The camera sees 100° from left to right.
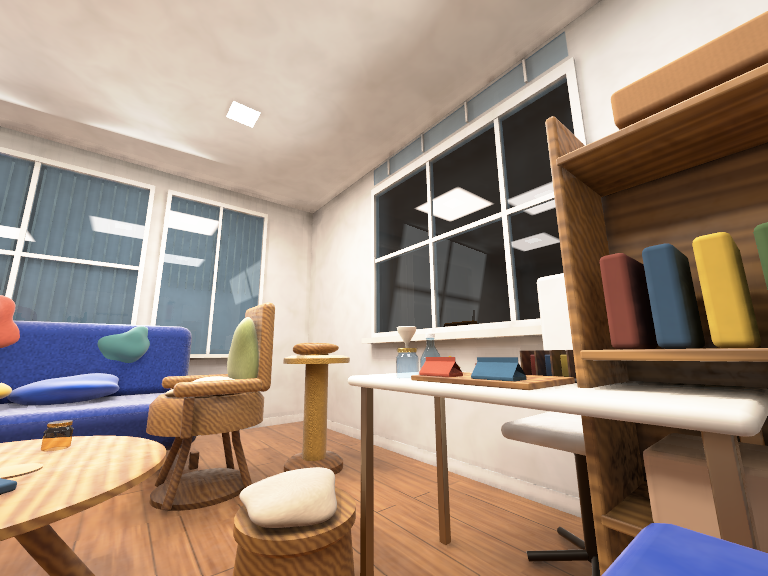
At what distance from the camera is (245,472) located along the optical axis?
205.9 cm

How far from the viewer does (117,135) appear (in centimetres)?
307.8

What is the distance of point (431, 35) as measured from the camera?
213.7cm

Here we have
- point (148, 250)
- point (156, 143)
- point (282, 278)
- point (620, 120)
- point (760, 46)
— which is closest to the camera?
point (760, 46)

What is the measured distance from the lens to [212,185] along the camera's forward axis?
13.127 ft

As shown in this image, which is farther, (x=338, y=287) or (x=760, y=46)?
(x=338, y=287)

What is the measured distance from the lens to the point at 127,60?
2297mm

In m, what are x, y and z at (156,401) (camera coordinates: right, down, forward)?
(-1.377, 0.687, 1.963)

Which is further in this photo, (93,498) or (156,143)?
(156,143)

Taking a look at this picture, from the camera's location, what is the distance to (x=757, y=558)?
209 mm

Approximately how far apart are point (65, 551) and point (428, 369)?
1338mm

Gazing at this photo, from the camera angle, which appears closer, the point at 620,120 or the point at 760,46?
the point at 760,46

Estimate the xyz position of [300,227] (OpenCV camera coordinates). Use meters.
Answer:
(-1.199, -0.869, 4.661)

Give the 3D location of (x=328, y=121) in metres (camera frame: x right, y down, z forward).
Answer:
(-0.499, -1.498, 2.919)

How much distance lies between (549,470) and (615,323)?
1472 millimetres

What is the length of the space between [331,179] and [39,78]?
2.455 meters

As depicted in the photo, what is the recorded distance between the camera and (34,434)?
1.943 meters

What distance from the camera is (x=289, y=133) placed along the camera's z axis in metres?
3.073

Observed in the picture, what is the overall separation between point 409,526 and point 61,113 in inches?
162.63

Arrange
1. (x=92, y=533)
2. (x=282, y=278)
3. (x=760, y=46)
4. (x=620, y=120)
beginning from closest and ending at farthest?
(x=760, y=46)
(x=620, y=120)
(x=92, y=533)
(x=282, y=278)

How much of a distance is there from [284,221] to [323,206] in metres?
0.580

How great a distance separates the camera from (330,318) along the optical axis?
13.265 ft

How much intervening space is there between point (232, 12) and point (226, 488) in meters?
2.905
